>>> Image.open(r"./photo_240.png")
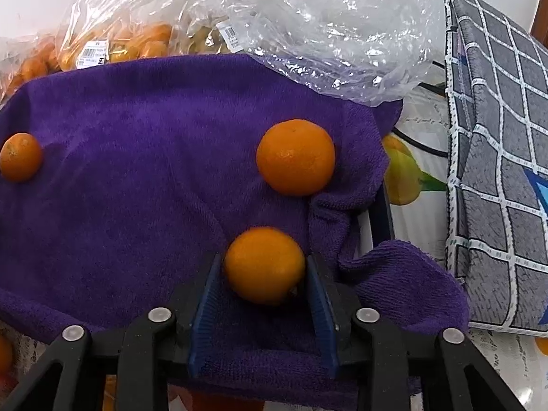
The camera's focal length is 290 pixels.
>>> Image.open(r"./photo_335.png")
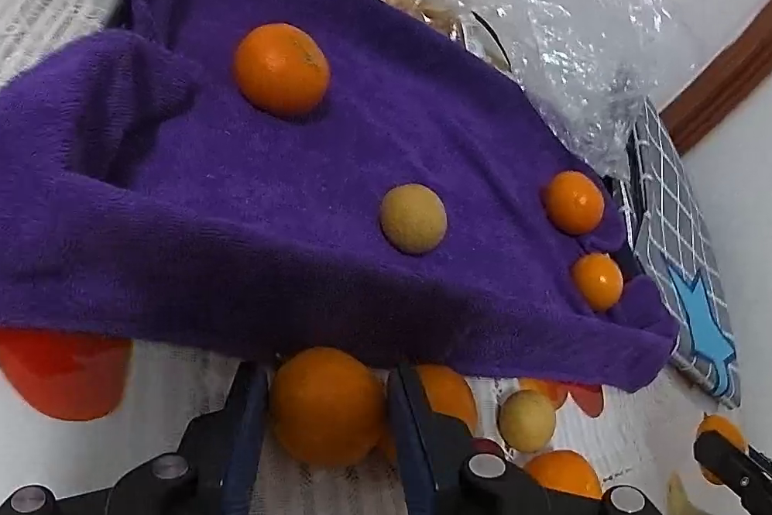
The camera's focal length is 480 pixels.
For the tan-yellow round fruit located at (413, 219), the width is 26 millimetres.
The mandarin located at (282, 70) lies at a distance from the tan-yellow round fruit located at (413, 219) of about 78 millimetres.
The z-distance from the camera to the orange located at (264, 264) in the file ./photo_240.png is 106 millimetres.
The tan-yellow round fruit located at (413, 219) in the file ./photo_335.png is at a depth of 178 millimetres.
